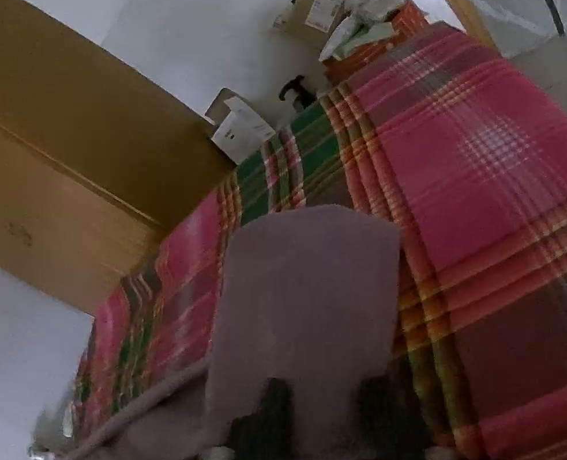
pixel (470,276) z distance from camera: 13.5 cm
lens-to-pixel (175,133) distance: 118.3 cm
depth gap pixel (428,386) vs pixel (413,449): 4.9 cm
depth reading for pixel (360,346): 12.3 cm
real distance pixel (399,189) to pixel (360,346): 11.3 cm
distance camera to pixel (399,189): 20.4 cm
